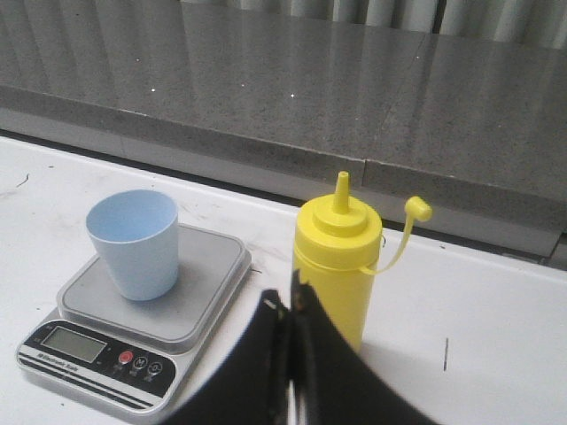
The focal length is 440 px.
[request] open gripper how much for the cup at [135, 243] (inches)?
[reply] ~2.6 in.
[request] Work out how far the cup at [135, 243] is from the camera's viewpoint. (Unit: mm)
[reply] ~343 mm.
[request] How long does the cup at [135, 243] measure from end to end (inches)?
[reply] ~3.9 in.
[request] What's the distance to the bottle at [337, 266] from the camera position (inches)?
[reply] ~11.7 in.
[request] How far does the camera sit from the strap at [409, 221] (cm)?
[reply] ~24.1 cm.
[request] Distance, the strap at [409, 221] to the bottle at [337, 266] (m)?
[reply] ~0.073 m.
